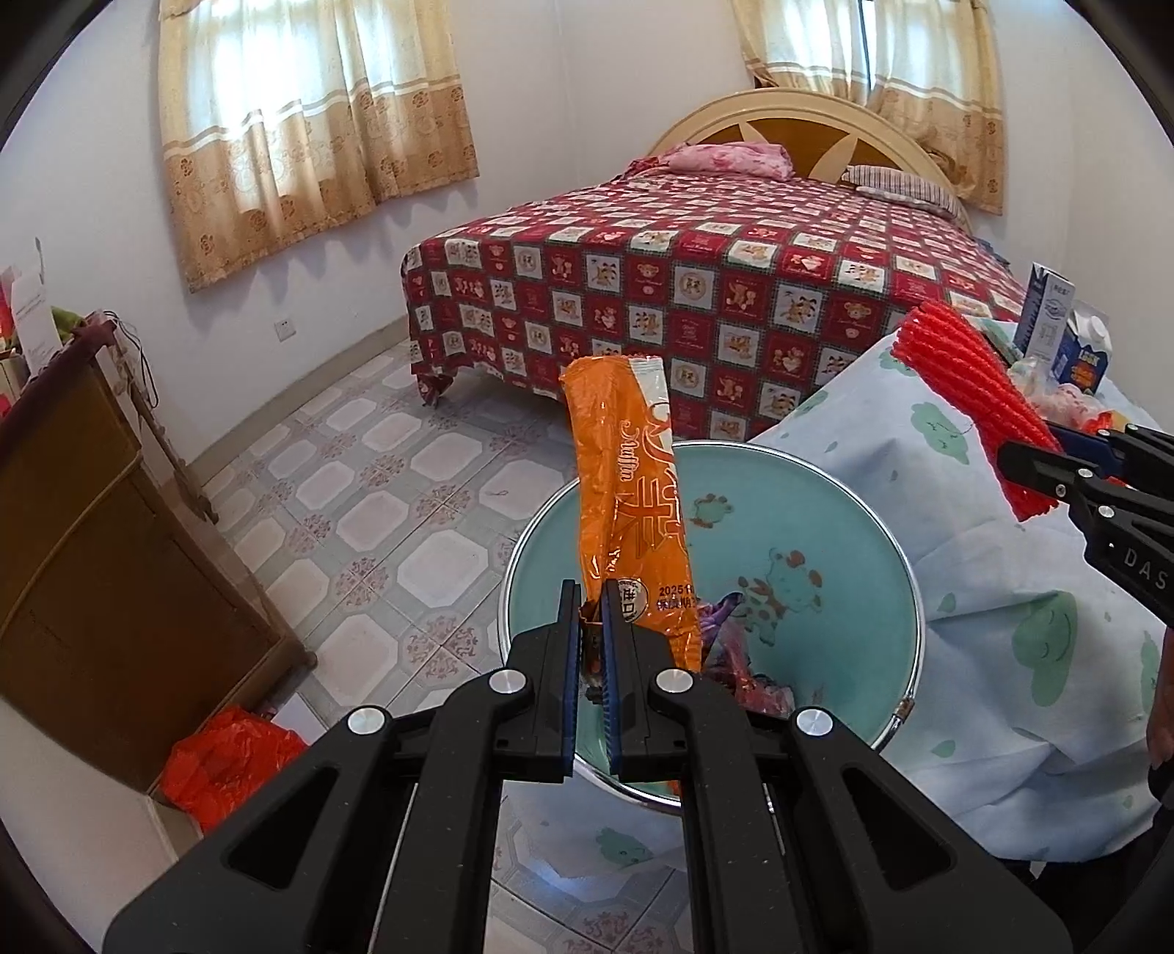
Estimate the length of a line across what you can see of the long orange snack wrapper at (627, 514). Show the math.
Physical span ≈ 3.3 cm
Opposite edges: (579, 519), (680, 509)
Span in pixels = √((680 − 579)² + (519 − 509)²) = 101 px
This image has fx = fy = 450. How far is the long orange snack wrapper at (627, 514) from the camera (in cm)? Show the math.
Depth = focal length × physical span ÷ span in pixels = 450 × 3.3 ÷ 101 = 14.7 cm
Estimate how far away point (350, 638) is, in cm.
86.5
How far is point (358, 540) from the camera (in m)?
1.085
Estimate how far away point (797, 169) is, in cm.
186.0
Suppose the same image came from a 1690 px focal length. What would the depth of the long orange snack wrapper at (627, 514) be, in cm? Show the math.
Depth = focal length × physical span ÷ span in pixels = 1690 × 3.3 ÷ 101 = 55.2 cm
